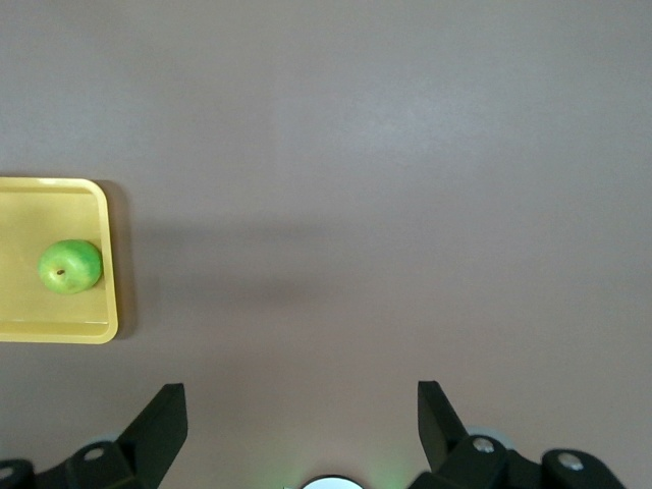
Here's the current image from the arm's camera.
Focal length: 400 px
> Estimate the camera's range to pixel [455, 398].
~0.661 m
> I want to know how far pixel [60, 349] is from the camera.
~0.672 m
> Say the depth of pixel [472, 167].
~0.585 m
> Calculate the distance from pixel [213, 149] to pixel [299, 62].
~0.179 m
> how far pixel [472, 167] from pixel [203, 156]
~0.404 m
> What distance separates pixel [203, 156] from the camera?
~0.597 m
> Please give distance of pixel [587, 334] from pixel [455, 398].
~0.235 m
